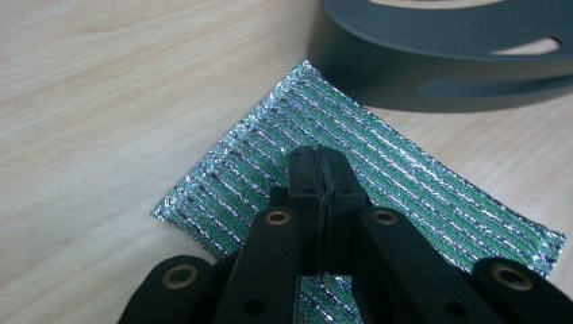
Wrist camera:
Tell me the distance between the camera and the spot seen at column 433, row 41. Measure in cm. Tell me briefly. About 15.9 centimetres from the camera.
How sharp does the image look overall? Slightly soft and grainy
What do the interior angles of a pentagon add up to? 540 degrees
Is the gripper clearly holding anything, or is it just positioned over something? Positioned over a shiny green striped pad
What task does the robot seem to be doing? Probably picking up a scouring pad or cloth
